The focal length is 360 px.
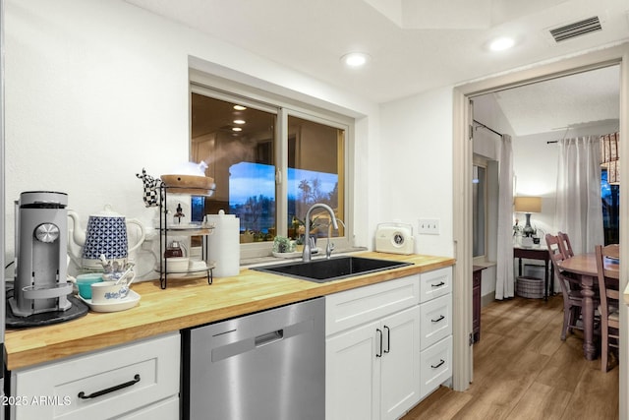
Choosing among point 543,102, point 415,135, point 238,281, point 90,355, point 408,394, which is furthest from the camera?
point 543,102

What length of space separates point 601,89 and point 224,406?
4.69 m

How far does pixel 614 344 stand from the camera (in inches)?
113

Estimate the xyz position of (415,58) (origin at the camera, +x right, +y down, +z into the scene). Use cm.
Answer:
(59, -88, 212)

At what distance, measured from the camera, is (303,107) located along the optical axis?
255 cm

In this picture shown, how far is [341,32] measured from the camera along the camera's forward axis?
5.95 feet

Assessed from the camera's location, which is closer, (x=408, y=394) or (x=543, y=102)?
(x=408, y=394)

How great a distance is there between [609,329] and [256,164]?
2.96 m

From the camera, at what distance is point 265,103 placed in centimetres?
235

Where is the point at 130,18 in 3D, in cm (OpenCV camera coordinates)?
(-80, -83, 158)

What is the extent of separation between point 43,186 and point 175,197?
51cm

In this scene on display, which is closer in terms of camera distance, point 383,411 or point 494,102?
point 383,411

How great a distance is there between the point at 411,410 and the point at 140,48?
2.41m

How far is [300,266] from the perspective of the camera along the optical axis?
217 cm

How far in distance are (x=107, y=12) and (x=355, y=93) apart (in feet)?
5.47

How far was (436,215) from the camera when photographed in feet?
8.47

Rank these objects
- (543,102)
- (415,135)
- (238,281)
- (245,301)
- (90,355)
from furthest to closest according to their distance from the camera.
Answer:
(543,102) > (415,135) > (238,281) > (245,301) > (90,355)

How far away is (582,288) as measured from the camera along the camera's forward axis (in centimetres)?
311

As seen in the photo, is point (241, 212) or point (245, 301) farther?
point (241, 212)

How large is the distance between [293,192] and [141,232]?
1183 millimetres

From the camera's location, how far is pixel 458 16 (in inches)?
68.9

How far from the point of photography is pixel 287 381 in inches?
55.1

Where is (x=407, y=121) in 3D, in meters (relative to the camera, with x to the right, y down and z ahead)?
(0.70, -0.67, 2.75)
